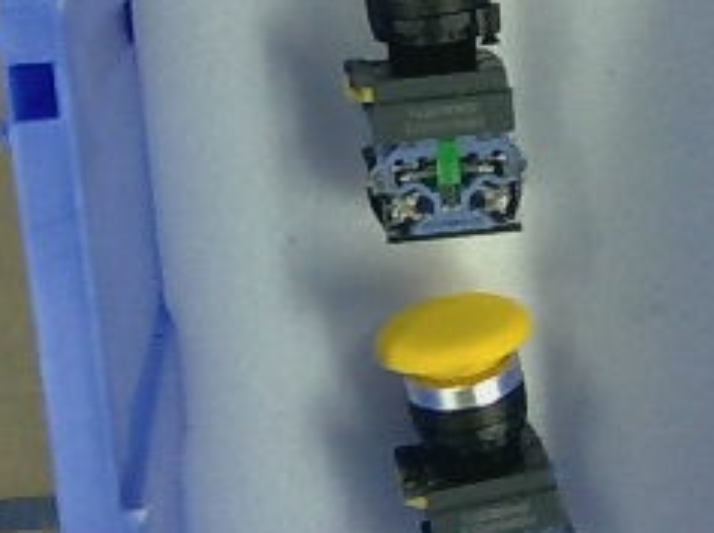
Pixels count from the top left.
The yellow mushroom-cap button width?
36mm
